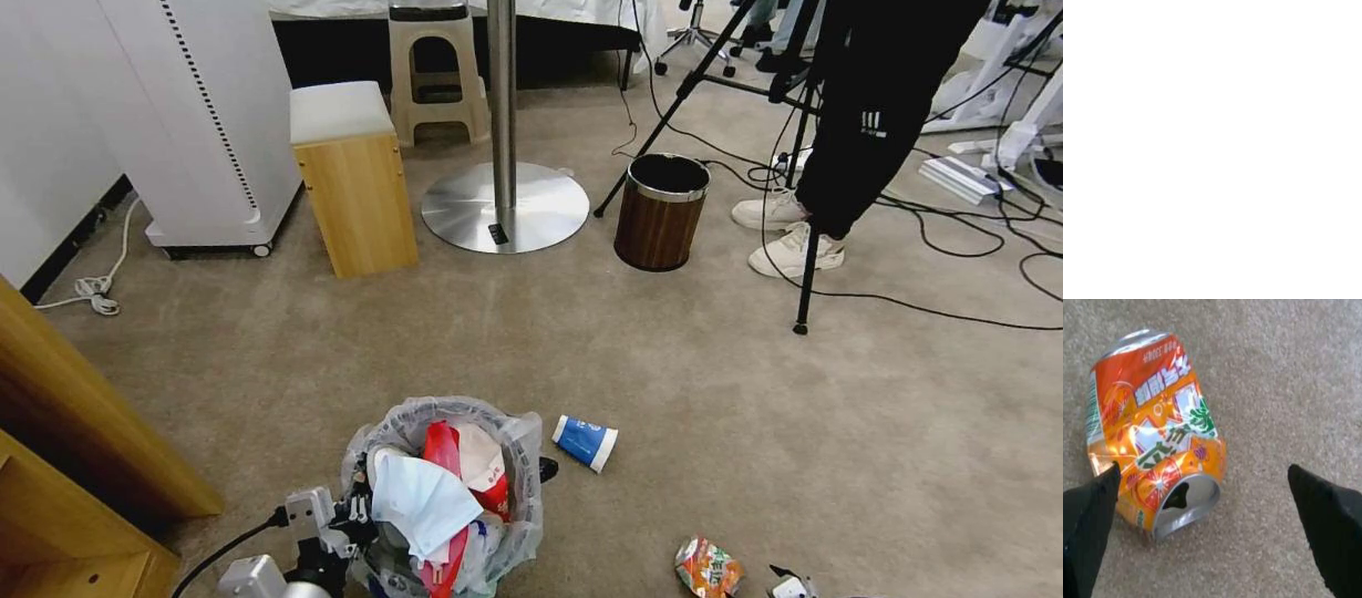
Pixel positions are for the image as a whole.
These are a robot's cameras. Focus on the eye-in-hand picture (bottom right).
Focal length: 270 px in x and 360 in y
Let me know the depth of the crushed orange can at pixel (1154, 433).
~0.177m
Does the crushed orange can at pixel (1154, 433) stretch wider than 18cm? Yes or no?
no
